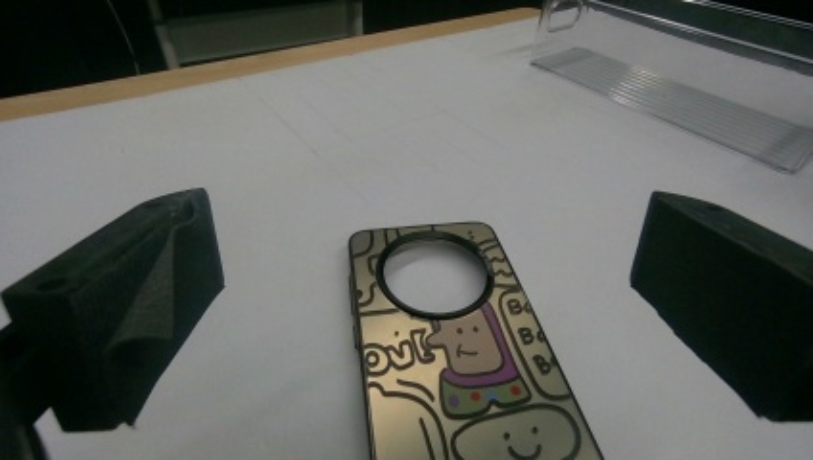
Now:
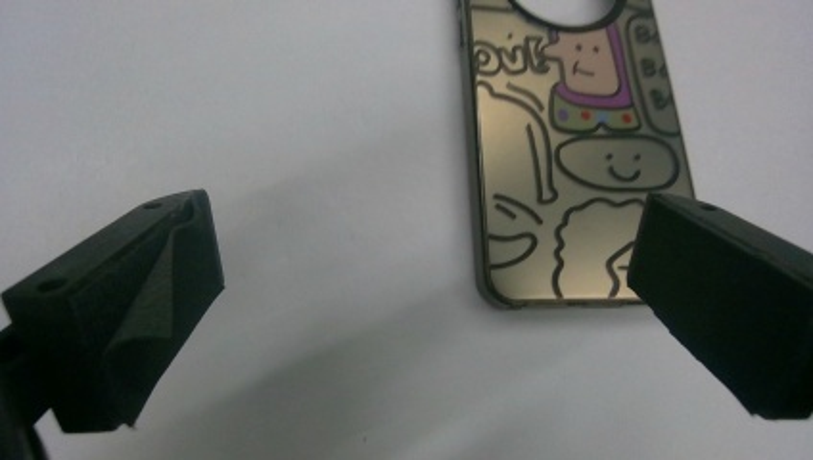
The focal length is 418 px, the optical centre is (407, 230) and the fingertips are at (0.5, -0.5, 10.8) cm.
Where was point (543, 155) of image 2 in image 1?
[439, 449]
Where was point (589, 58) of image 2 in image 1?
[470, 338]
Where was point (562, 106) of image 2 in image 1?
[452, 391]
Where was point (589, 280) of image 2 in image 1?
out of view
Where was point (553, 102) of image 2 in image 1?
[442, 389]
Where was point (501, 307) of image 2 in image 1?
out of view
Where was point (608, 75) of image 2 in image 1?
[491, 351]
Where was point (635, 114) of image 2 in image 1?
[523, 384]
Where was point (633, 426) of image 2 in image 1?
out of view
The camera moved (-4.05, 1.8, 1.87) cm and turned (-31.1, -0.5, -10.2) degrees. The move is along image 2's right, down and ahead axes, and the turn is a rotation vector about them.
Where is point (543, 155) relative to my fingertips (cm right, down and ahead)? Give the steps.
In image 1: (439, 449)
Lens distortion: small
Without the rotation = (439, 449) rotated by (31.1, 0.5, 10.2) degrees = (423, 208)
Shift in x = 423 − 543 = -120 px
Pixels from centre = 423 − 407 = 16 px
Depth = (focal length × move right − pixels from centre × move ahead) / shift = (418 × (-4.05) − 16 × 1.87) / (-120) = (-1692.9 − 29.92) / (-120) = -1722.82 / (-120) = 14.4 cm
Right of the camera = (x − centre x) × depth / focal length = (543 − 407) × 14.4 / 418 = 4.7 cm
Down from the camera = (y − centre y) × depth / focal length = (155 − 230) × 14.4 / 418 = -2.6 cm
Offset = (right, down, depth) − fingertips = (4.7, -2.6, 14.4) − (0.5, -0.5, 10.8) = (4.2, -2.1, 3.6) cm
Is that point where the fingertips would close? no
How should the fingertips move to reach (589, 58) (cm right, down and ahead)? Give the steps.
In image 1: (470, 338)
Lens distortion: small
Without the rotation = (470, 338) rotated by (31.1, 0.5, 10.2) degrees = (474, 117)
Shift in x = 474 − 589 = -115 px
Pixels from centre = 474 − 407 = 67 px
Depth = (focal length × move right − pixels from centre × move ahead) / shift = (418 × (-4.05) − 67 × 1.87) / (-115) = (-1692.9 − 125.29) / (-115) = -1818.19 / (-115) = 15.8 cm
Right of the camera ≈ 7.0 cm
Down from the camera ≈ -6.6 cm
Offset = (right, down, depth) − fingertips = (7.0, -6.6, 15.8) − (0.5, -0.5, 10.8) = (6.5, -6.1, 5.0) cm
Is that point where the fingertips would close? no
